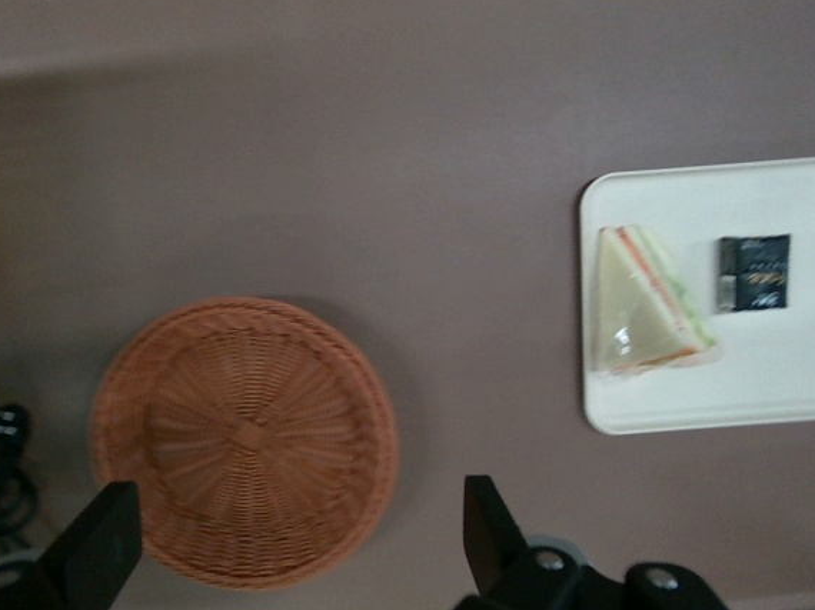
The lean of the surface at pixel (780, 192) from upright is 90°.
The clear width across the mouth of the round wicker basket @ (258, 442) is 10.7 inches.
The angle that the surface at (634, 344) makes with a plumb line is 87°.
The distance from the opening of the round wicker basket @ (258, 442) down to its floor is 1.9 inches.
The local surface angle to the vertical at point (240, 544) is 49°.
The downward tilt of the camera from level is 81°.
